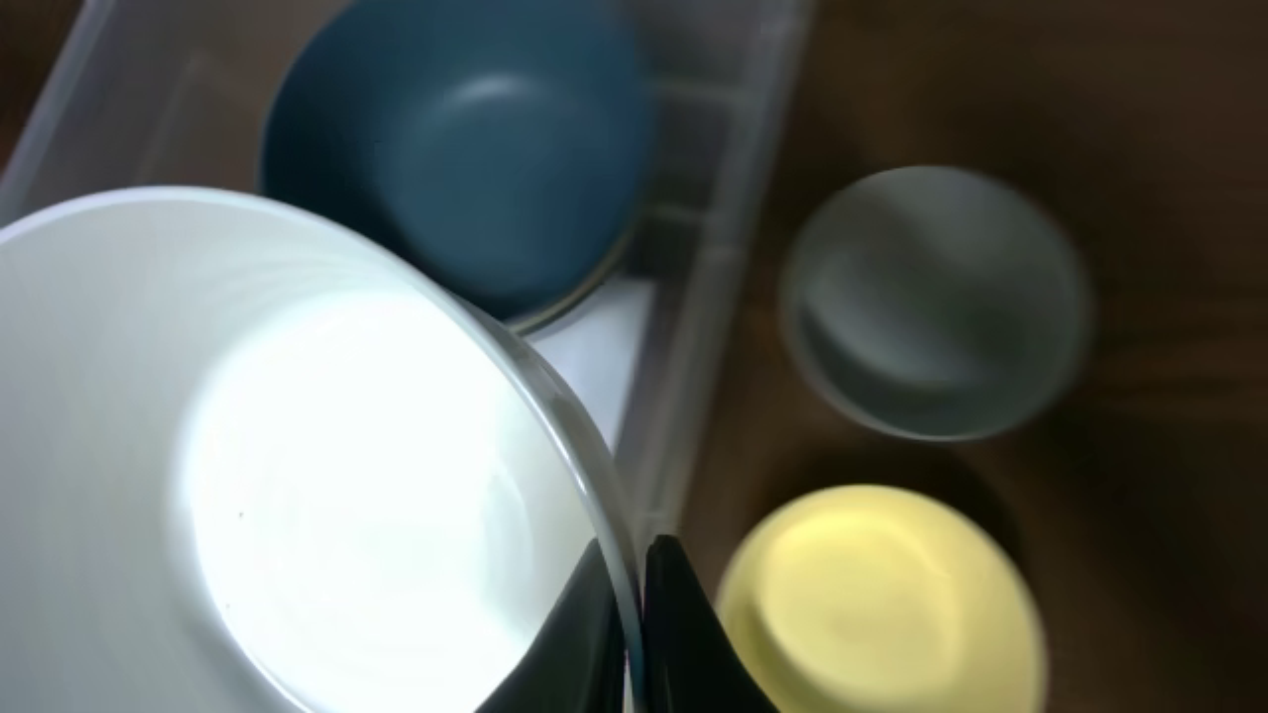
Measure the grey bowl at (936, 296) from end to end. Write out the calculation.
True span ≈ 14.4 cm
Edge pixels: (781, 304), (1090, 304)
Span in the image = 1090 − 781 = 309 px
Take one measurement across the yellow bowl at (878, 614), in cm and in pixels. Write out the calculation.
True span ≈ 12.3 cm
Edge pixels: (720, 599), (1031, 599)
Span in the image = 1031 − 720 = 311 px
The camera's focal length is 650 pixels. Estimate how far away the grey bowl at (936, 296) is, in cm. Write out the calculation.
Distance from the camera = focal length × true span ÷ span in the image = 650 × 14.4 ÷ 309 = 30.3 cm
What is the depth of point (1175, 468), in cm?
28.3
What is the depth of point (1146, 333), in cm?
29.6
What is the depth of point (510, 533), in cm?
11.5
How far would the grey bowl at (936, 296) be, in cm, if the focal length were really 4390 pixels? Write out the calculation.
Distance from the camera = focal length × true span ÷ span in the image = 4390 × 14.4 ÷ 309 = 204.6 cm
